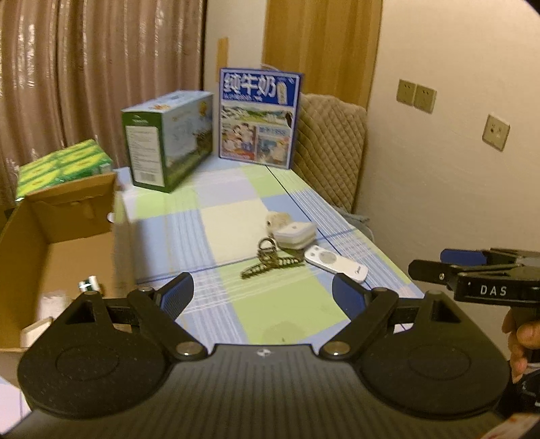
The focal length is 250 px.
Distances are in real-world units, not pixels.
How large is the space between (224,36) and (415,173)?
3.197 ft

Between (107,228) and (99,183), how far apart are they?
0.341 feet

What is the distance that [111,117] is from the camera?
4.079ft

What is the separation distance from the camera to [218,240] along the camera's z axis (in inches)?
18.49

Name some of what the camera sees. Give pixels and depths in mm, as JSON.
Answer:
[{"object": "open cardboard box", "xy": [50, 209], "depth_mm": 358}, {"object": "white charger block", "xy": [293, 232], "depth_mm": 431}, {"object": "small green-white roll", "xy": [88, 283], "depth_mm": 311}, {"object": "green carton", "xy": [168, 134], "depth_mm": 518}, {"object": "blue milk carton", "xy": [258, 118], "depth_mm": 665}, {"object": "white remote", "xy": [335, 262], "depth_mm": 422}]

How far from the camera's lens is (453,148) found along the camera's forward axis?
2.123 feet

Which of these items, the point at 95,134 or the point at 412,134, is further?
the point at 95,134

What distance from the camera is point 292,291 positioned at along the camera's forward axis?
384mm

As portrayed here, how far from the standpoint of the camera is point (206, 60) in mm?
1215

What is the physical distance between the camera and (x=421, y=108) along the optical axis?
2.372ft

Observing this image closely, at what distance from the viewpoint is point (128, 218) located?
49.4 cm

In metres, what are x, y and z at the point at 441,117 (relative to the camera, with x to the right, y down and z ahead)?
(0.609, -0.332, 0.658)

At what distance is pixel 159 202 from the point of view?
55.1 cm

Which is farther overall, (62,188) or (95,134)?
(95,134)

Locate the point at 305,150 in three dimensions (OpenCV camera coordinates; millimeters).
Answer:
(143, -222, 845)

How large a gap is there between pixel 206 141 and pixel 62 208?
468 mm

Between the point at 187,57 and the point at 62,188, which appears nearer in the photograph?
the point at 62,188

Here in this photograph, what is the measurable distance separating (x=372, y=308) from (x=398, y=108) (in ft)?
3.23
